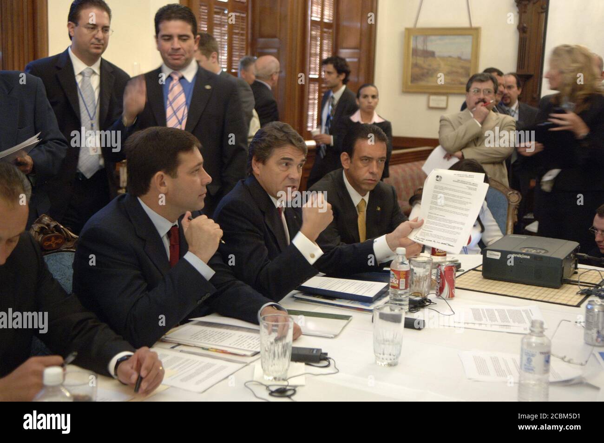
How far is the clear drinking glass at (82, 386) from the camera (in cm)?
132.6
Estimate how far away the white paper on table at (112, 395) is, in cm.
153.9
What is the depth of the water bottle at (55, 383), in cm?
123.8
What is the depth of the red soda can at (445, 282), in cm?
245.5
